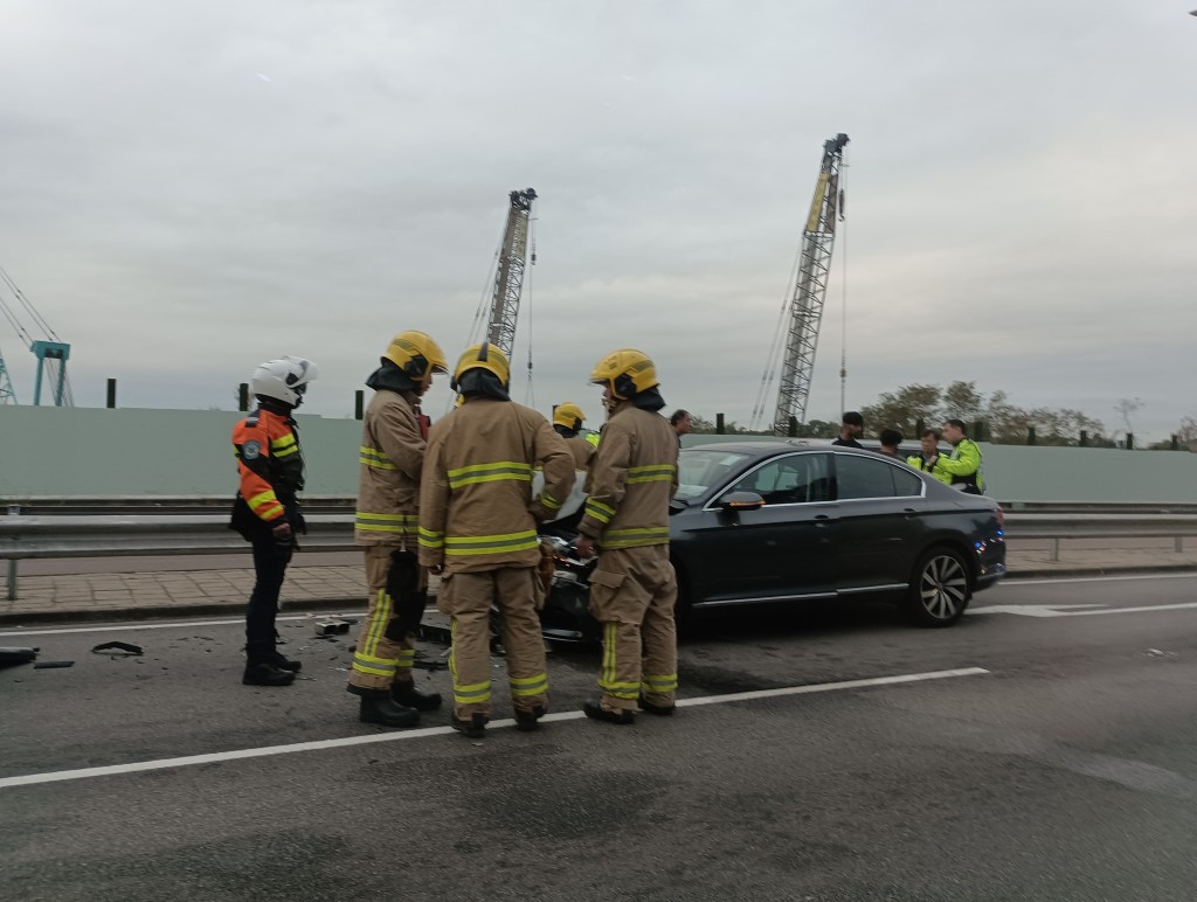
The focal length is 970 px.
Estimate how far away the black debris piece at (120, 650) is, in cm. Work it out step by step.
Endpoints: (92, 648), (143, 653)
Physical span ≈ 35.8 cm
Span in the image = √((143 − 92)² + (653 − 648)²) = 51 px
Depth = focal length × physical span ÷ span in the image = 970 × 35.8 ÷ 51 = 680.9 cm
